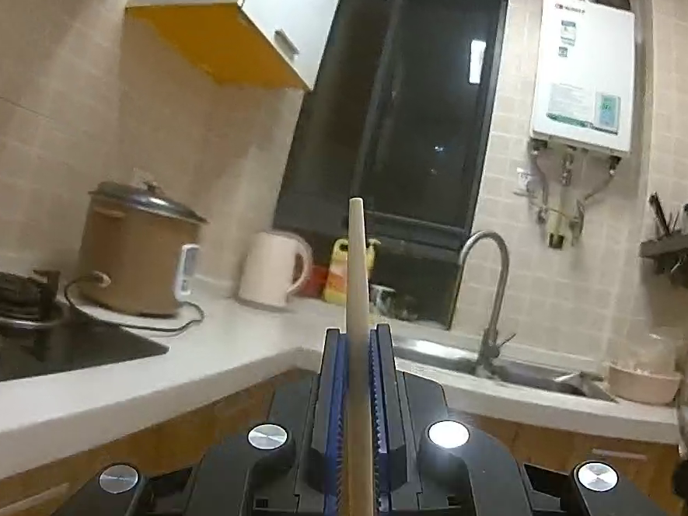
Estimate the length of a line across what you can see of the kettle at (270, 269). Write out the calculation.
Real span ≈ 21.3 cm
Endpoints: (243, 262), (309, 279)
Apparent span = √((309 − 243)² + (279 − 262)²) = 68 px
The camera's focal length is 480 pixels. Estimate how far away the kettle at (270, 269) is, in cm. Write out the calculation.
Depth = focal length × real span / apparent span = 480 × 21.3 / 68 = 150.4 cm
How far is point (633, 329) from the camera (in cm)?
123.9
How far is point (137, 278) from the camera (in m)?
0.858
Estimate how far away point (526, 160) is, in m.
1.538
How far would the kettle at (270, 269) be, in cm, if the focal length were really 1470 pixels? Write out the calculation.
Depth = focal length × real span / apparent span = 1470 × 21.3 / 68 = 460.5 cm
